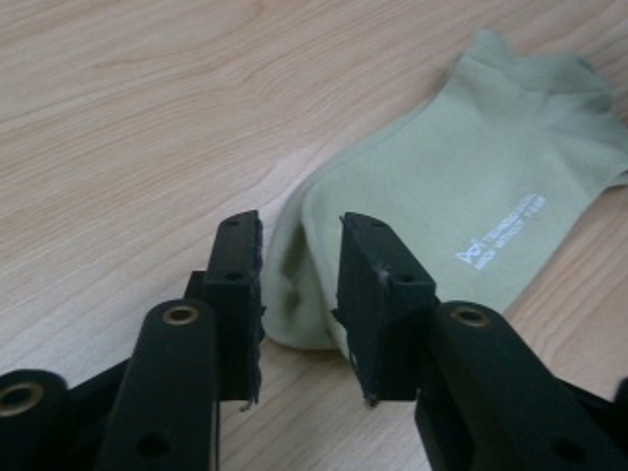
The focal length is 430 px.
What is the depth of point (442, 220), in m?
0.165
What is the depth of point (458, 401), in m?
0.062
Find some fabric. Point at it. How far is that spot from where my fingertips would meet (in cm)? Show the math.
Where the fingertips would meet: pixel (297, 264), depth ≈ 11.4 cm
Fabric: pixel (481, 173), depth ≈ 17.6 cm
Ahead = object depth − fingertip depth = 17.6 − 11.4 = 6.2 cm
Right of the fingertips ≈ 8.2 cm
Down from the fingertips ≈ -3.3 cm
Distance = √(ahead² + right² + down²) = √(6.2² + 8.2² + (-3.3)²) = 10.8 cm
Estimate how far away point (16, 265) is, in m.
0.150
